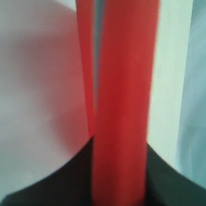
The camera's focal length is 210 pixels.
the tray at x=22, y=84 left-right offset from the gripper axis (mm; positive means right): -55
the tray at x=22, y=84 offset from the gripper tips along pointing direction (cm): 2.1
